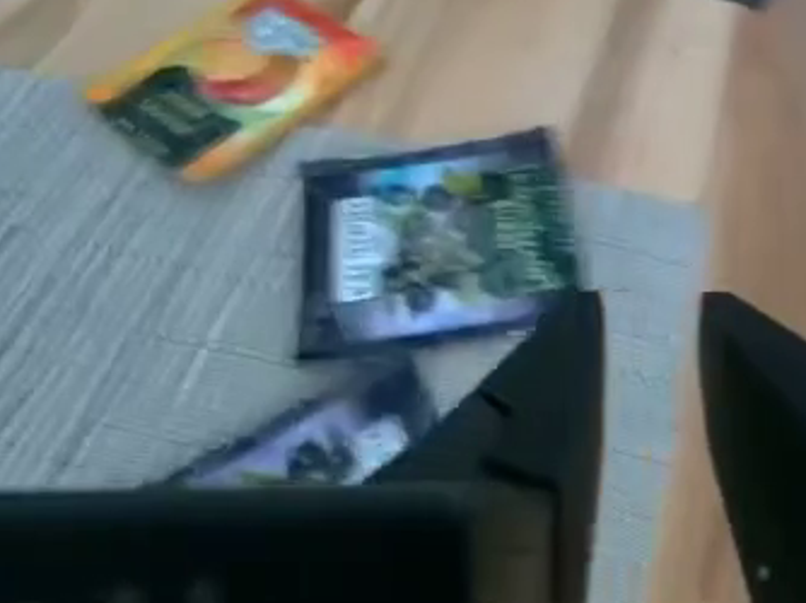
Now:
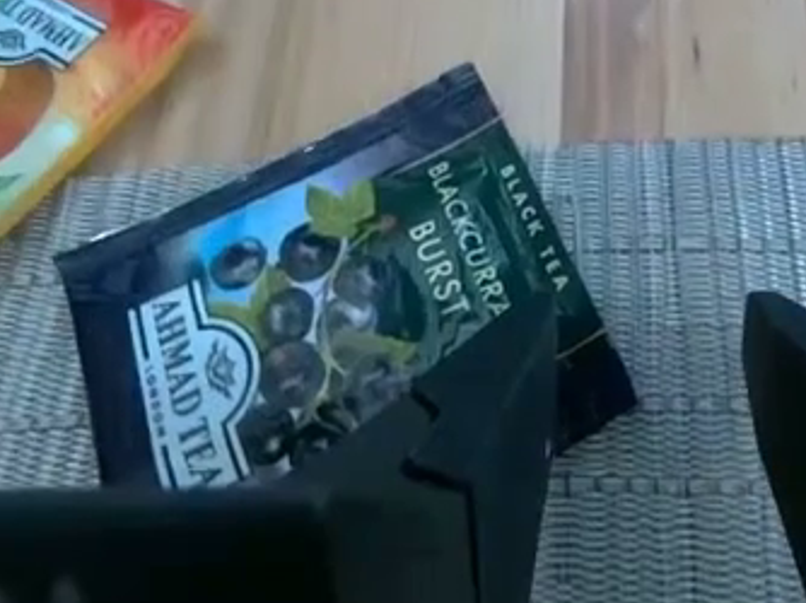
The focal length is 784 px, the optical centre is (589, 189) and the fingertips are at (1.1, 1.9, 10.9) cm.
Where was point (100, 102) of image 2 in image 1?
[321, 83]
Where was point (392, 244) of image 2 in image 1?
[483, 206]
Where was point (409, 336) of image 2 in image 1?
[481, 254]
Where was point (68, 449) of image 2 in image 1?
[288, 264]
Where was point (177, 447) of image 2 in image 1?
[346, 272]
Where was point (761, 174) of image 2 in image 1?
[670, 221]
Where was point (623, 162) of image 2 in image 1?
[606, 197]
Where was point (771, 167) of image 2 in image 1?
[676, 219]
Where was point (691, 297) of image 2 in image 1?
[622, 272]
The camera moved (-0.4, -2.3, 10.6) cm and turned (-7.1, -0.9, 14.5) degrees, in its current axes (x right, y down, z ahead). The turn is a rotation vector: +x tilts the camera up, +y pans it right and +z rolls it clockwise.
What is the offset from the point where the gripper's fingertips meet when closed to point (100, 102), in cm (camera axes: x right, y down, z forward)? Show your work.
Match in image 1: (321, 83)
Lens distortion: small
With the camera's turn undone = (321, 83) rotated by (7.1, 0.9, -14.5) degrees = (299, 55)
Disparity in x = 299 - 100 = 199 px
Pixels from centre = 299 - 589 = -290 px
Depth = (focal length * move right - pixels from centre * move ahead) / disparity = (784 * (-0.4) - (-290) * 10.6) / 199 = (-313.6 - (-3074)) / 199 = 2760.4 / 199 = 13.9 cm
Right of the camera = (x - centre x) * depth / focal length = (100 - 589) * 13.9 / 784 = -8.7 cm
Down from the camera = (y - centre y) * depth / focal length = (102 - 189) * 13.9 / 784 = -1.5 cm
Offset = (right, down, depth) - fingertips = (-8.7, -1.5, 13.9) - (1.1, 1.9, 10.9) = (-9.8, -3.4, 3.0) cm
Between the fingers? no
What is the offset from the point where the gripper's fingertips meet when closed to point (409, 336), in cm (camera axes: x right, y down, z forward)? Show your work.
Match in image 1: (481, 254)
Lens distortion: small
With the camera's turn undone = (481, 254) rotated by (7.1, 0.9, -14.5) degrees = (501, 181)
Disparity in y = 181 - 336 = -155 px
Pixels from centre = 181 - 189 = -8 px
Depth = (focal length * move down - pixels from centre * move ahead) / disparity = (784 * (-2.3) - (-8) * 10.6) / (-155) = (-1803.2 - (-84.8)) / (-155) = -1718.4 / (-155) = 11.1 cm
Right of the camera = (x - centre x) * depth / focal length = (409 - 589) * 11.1 / 784 = -2.5 cm
Down from the camera = (y - centre y) * depth / focal length = (336 - 189) * 11.1 / 784 = 2.1 cm
Offset = (right, down, depth) - fingertips = (-2.5, 2.1, 11.1) - (1.1, 1.9, 10.9) = (-3.6, 0.2, 0.2) cm
Between the fingers? maybe
